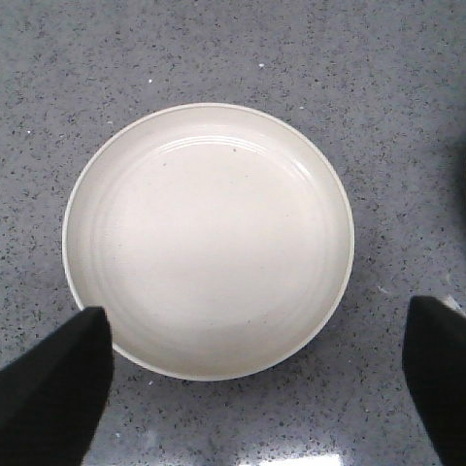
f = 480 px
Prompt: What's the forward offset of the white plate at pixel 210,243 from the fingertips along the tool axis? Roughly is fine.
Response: 21 cm

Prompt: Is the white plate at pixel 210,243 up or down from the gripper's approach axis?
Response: down

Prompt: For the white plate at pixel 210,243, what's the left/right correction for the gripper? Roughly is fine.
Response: 3 cm to the left

